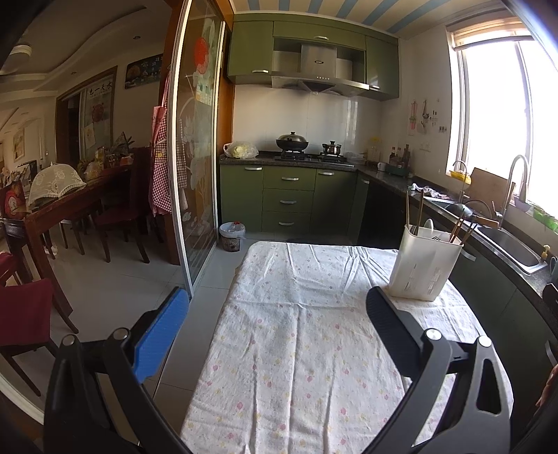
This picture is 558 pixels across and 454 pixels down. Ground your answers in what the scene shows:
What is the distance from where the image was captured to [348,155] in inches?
91.00

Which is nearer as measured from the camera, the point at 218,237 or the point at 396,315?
the point at 396,315

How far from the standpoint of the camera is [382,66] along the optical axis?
5.089 ft

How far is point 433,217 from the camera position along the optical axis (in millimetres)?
846

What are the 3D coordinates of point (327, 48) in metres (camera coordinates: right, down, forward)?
(0.520, -1.844, 1.564)

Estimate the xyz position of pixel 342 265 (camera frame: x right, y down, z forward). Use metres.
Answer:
(0.178, 0.097, 0.555)

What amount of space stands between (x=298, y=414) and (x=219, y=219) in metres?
2.011

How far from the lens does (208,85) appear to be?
1.331 m

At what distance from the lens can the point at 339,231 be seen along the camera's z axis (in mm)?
2170

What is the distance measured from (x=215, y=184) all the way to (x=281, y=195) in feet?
2.021

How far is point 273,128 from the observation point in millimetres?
2225

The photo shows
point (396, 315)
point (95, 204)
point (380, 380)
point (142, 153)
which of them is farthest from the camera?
point (95, 204)

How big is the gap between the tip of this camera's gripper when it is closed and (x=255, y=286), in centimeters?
34.7

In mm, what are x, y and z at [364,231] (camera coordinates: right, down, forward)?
(758, 18, 1753)

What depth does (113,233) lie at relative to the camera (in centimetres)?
207.9

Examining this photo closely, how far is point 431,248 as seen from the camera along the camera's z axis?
35.9 centimetres

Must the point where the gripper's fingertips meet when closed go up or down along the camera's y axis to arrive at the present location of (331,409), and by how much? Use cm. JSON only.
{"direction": "down", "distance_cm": 21.3}

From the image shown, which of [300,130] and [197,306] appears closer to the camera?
[197,306]

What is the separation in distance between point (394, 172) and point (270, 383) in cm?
206.7

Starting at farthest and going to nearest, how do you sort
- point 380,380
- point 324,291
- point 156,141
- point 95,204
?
point 95,204, point 156,141, point 324,291, point 380,380

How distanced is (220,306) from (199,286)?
26.9 centimetres

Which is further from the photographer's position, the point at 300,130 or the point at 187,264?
the point at 300,130

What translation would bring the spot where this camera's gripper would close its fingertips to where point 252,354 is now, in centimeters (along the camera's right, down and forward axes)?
(-3.9, 16.5, 17.1)

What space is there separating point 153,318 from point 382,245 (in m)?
1.569

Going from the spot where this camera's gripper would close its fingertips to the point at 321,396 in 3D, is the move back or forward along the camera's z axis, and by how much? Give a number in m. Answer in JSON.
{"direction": "forward", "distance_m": 0.104}

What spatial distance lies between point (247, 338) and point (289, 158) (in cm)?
191.9

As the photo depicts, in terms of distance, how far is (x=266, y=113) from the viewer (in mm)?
2153
